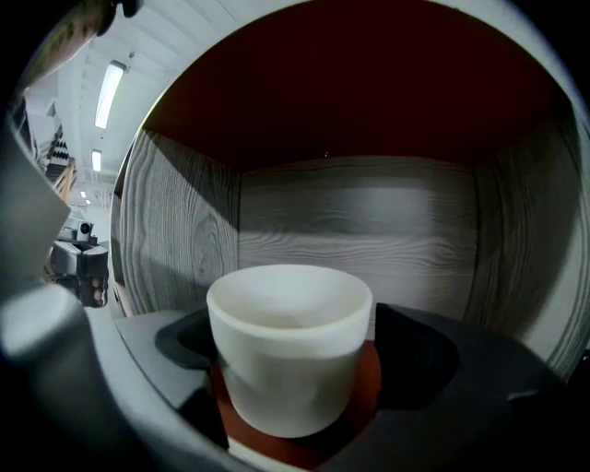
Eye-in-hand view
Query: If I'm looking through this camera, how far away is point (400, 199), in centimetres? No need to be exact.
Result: 37 cm
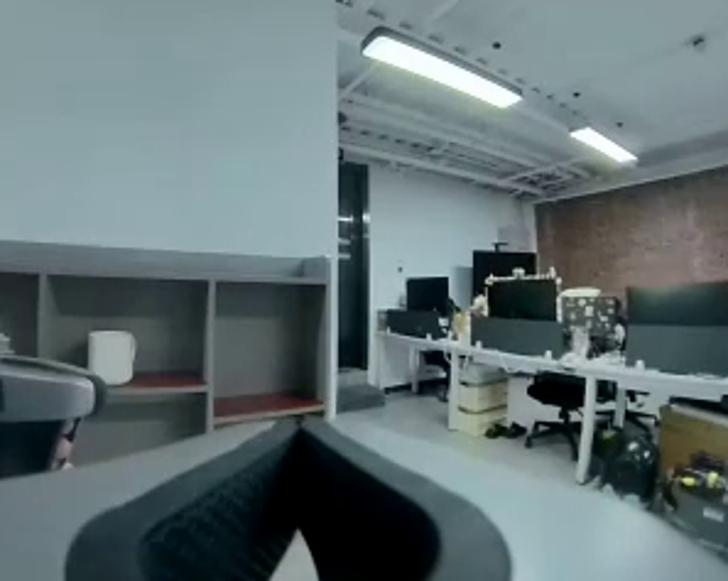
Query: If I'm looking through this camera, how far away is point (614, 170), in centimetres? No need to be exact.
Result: 430 cm
